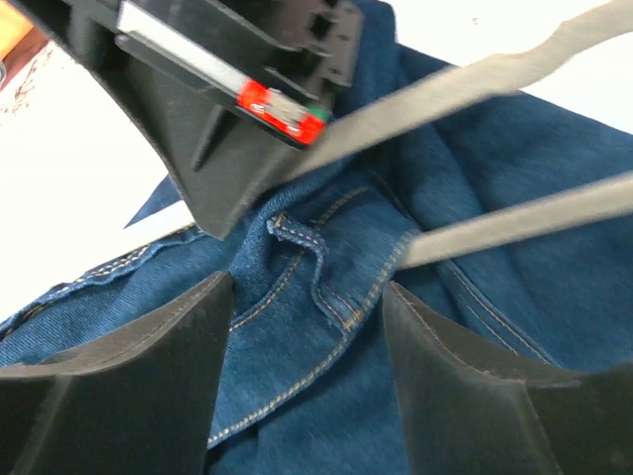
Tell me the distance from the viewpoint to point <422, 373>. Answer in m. about 0.090 m
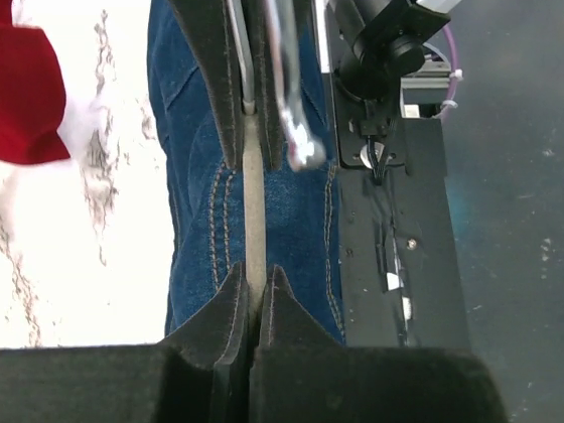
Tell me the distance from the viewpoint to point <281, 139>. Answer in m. about 0.121 m
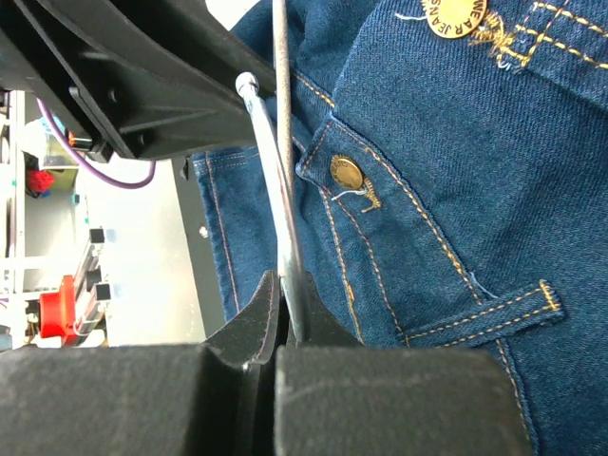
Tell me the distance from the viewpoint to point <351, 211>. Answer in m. about 0.172 m
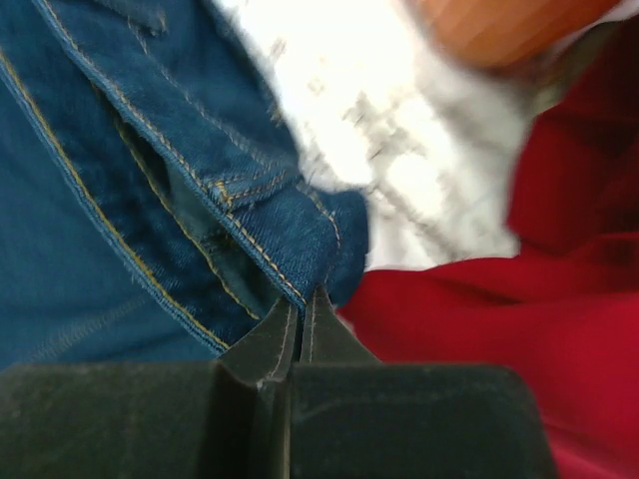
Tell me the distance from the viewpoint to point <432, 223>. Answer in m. about 0.341 m
